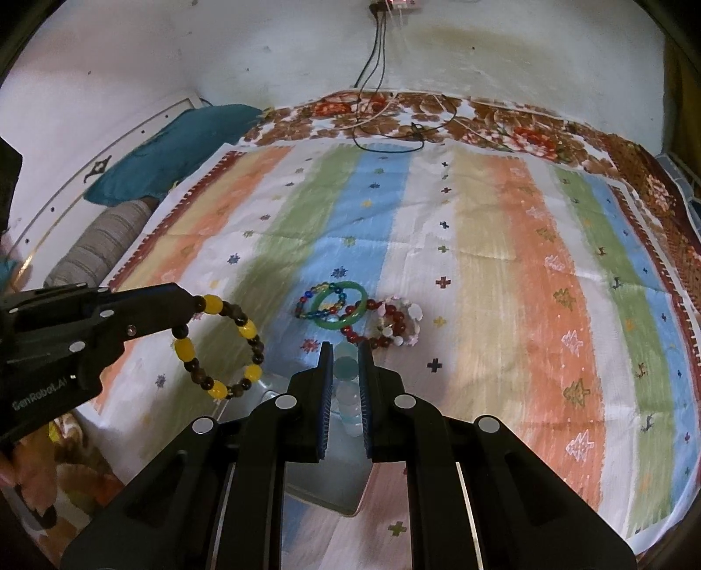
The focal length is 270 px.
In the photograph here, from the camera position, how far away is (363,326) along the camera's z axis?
0.315m

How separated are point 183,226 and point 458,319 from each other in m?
0.588

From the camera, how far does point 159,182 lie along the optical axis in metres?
0.601

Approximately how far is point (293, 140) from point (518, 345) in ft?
2.599

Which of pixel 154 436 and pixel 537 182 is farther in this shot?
pixel 537 182

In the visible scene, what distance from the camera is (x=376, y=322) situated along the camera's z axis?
0.317 metres

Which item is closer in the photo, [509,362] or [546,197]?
[509,362]

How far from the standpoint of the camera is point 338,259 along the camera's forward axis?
39.3 cm

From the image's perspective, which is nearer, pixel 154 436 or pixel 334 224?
pixel 154 436

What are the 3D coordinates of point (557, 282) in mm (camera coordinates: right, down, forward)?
(304, -6, 307)

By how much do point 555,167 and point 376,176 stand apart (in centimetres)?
50.0

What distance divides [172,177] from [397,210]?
2.197 ft

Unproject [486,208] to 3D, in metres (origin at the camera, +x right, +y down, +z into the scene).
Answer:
(0.247, -0.142, 0.427)

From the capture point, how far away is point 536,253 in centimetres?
34.6

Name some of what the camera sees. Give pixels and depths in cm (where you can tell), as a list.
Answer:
- shiny metal tray [316, 474]: 21.0 cm
- pale blue bead bracelet [346, 373]

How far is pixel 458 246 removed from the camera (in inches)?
14.64

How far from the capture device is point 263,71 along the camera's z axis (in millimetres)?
796

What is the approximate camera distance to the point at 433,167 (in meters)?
0.530
